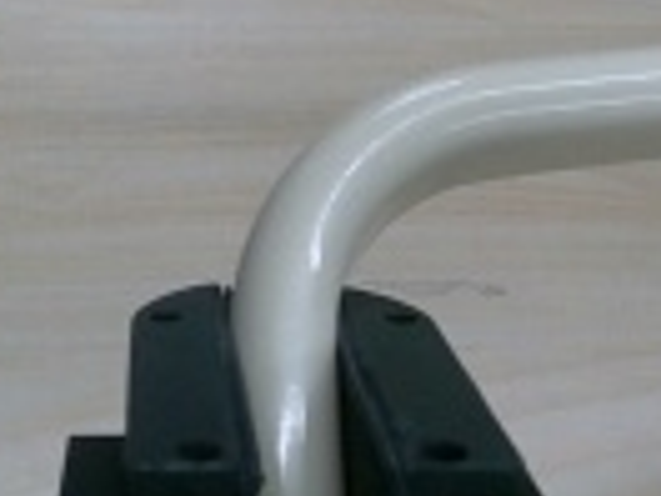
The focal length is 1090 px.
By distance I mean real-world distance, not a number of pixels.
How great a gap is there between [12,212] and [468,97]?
192mm

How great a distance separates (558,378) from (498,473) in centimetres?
20.9

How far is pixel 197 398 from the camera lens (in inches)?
3.28

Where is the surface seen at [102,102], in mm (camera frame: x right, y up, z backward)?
(-62, 39, -289)

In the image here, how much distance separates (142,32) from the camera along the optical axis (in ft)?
0.996

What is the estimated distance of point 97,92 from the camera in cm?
29.1

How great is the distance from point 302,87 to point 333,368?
220 mm

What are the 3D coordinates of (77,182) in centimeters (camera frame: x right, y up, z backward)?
(-6.6, 1.7, -27.6)

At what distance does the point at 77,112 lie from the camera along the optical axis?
286 mm

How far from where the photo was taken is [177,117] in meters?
0.292

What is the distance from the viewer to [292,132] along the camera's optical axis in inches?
11.74

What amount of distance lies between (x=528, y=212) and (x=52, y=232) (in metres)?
0.127

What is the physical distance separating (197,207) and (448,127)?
0.187m

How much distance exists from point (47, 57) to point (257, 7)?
0.208ft

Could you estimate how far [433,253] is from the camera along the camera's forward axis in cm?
28.9

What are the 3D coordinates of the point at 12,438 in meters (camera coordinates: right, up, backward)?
(-0.073, -0.043, -0.240)

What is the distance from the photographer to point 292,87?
0.306m

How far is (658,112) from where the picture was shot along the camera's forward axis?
102 mm
